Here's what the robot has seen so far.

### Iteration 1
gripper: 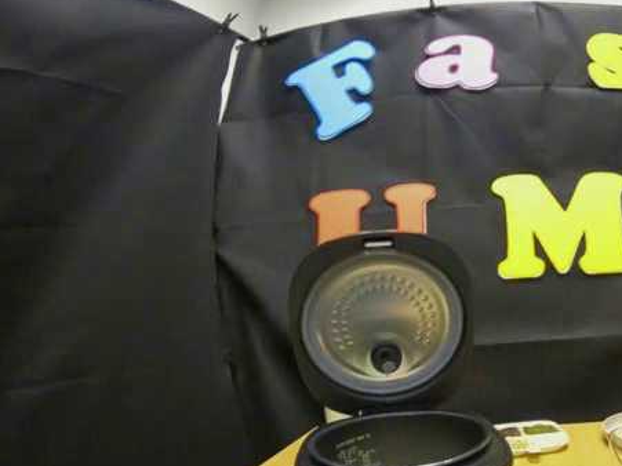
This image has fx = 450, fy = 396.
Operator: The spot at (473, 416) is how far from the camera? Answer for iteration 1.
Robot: 43.5 cm

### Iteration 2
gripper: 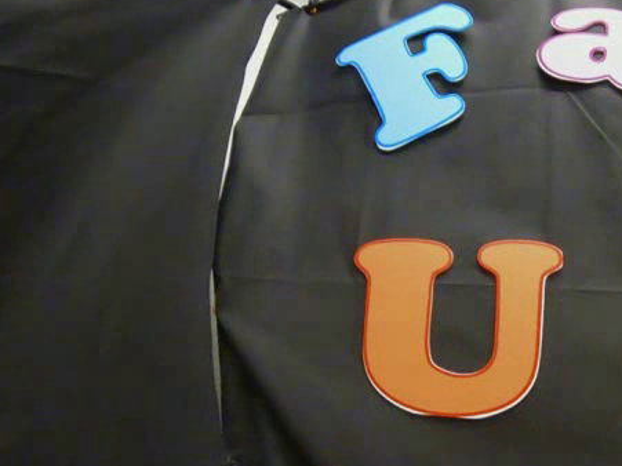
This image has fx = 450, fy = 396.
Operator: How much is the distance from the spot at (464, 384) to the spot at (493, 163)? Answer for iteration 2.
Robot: 39.6 cm
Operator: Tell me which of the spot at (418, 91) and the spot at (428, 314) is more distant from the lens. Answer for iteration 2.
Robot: The spot at (418, 91)
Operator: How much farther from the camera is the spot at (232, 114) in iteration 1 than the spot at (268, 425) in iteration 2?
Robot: 59.2 cm
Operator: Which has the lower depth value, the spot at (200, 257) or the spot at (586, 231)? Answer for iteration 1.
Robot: The spot at (586, 231)
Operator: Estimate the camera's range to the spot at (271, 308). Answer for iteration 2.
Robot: 73.8 cm
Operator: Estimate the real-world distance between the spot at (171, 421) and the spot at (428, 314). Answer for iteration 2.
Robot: 47.8 cm
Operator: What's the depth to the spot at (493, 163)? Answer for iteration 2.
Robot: 64.9 cm
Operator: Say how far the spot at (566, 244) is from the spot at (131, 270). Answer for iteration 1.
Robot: 102.4 cm
